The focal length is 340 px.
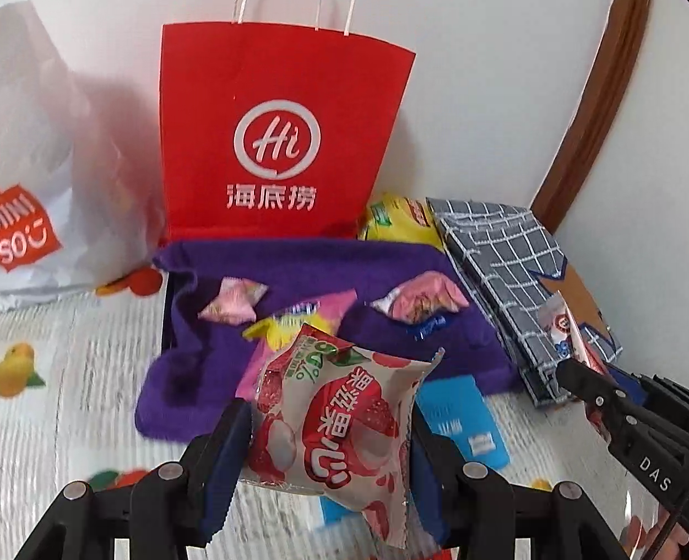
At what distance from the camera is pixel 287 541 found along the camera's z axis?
184 millimetres

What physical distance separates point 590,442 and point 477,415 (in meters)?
0.231

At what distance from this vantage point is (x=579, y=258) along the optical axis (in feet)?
1.929

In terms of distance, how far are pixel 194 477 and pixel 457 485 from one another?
2.50 inches

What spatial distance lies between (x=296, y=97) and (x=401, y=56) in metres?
0.107

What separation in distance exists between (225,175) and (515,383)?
0.385 m

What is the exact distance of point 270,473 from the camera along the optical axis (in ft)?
0.293

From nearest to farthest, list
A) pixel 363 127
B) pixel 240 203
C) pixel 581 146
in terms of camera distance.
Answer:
pixel 363 127
pixel 240 203
pixel 581 146

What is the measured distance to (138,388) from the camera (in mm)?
241

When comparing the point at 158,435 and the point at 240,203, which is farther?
the point at 240,203

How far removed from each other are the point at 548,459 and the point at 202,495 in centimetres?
36.2

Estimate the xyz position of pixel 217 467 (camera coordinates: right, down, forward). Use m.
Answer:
(-0.031, 0.046, 0.070)

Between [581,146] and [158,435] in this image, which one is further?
[581,146]

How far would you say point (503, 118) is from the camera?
0.482 m

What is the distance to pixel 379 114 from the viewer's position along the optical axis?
0.309 metres

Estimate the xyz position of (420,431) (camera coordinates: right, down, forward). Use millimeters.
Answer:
(23, 43, 90)

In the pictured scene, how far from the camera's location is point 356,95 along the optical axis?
11.40 inches

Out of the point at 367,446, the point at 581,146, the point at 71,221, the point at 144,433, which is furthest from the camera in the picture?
the point at 581,146

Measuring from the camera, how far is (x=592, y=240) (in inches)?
21.80

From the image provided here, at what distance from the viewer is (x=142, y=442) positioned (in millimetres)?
208

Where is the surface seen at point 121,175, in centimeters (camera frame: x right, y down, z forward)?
(-22.7, -11.7, 28.6)

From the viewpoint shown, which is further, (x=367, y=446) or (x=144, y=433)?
(x=144, y=433)

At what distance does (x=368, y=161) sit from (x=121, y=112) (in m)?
0.297
